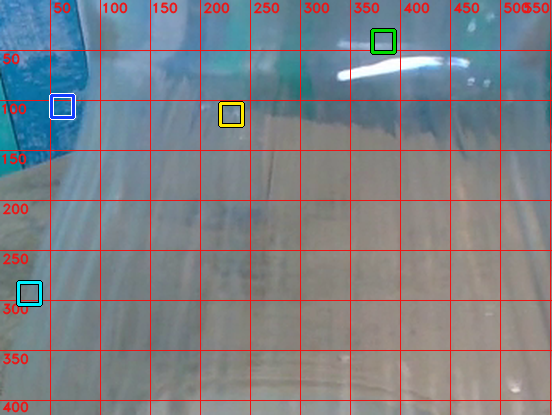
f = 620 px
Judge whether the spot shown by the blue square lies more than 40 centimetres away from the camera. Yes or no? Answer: yes
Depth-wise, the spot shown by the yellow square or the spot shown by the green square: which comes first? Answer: the spot shown by the yellow square
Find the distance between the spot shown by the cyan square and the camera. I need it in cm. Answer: ~36.5 centimetres
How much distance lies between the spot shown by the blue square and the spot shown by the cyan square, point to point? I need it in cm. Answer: ~30.5 centimetres
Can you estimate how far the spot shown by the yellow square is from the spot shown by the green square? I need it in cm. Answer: ~10.5 centimetres
